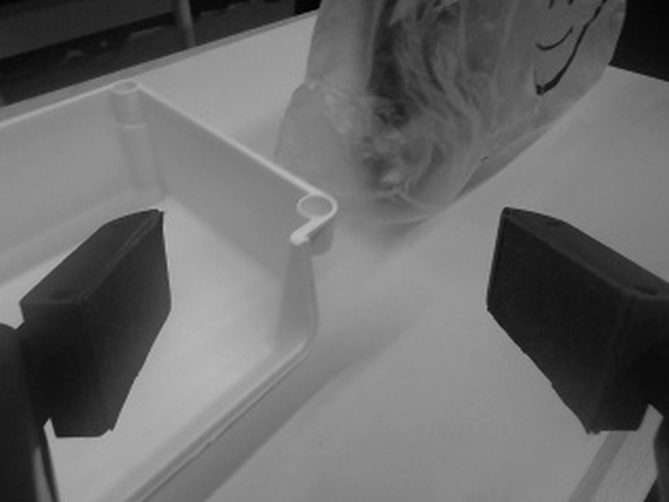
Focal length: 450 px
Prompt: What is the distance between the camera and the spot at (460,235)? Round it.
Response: About 33 cm

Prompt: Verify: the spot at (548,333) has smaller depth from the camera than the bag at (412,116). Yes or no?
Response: Yes

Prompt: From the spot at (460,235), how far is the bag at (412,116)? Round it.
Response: About 9 cm

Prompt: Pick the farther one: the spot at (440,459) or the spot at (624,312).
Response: The spot at (440,459)

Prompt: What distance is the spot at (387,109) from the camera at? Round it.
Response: About 28 cm

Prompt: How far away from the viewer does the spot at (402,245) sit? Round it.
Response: About 31 cm

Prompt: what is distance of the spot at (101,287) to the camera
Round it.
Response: About 7 cm

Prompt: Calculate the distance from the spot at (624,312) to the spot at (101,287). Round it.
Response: About 9 cm

